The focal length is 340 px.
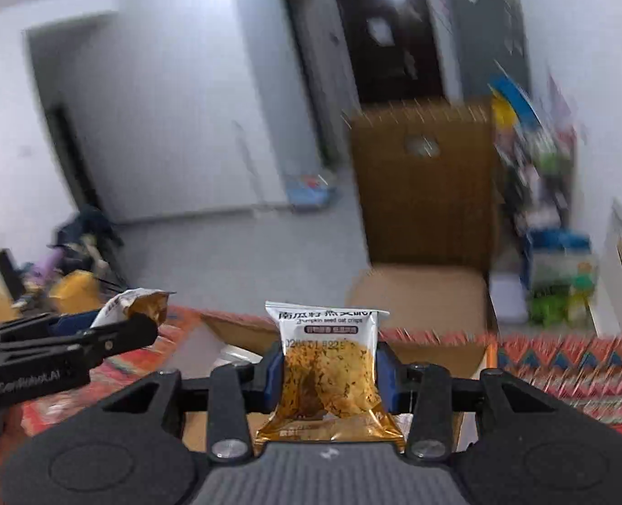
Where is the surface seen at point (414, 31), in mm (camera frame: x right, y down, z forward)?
(1222, -2762, 3392)

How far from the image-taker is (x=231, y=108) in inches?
97.72

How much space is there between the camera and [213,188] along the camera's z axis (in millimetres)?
2999

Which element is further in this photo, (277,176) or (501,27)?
(277,176)

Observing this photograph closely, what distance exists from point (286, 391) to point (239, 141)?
2751 mm

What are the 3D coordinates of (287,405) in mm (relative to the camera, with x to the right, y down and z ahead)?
(-9, 55, 114)

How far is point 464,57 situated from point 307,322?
265.9 centimetres

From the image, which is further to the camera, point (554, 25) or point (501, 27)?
point (501, 27)

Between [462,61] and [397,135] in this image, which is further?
[462,61]

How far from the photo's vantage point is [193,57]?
7.649 feet

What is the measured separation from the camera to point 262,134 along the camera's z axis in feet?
8.275

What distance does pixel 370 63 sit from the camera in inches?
151.25

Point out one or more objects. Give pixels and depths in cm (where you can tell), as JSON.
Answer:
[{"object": "cardboard box", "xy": [445, 357]}, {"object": "pumpkin seed oat crisp packet", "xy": [327, 364], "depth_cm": 12.3}, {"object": "patterned red cloth", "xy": [603, 369], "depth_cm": 23.6}]

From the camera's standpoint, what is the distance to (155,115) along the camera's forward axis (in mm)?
2786

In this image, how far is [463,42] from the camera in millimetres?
1959

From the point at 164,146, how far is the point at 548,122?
10.417 ft

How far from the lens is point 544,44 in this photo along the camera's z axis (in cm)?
132.7

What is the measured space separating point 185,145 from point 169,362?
291.0 centimetres
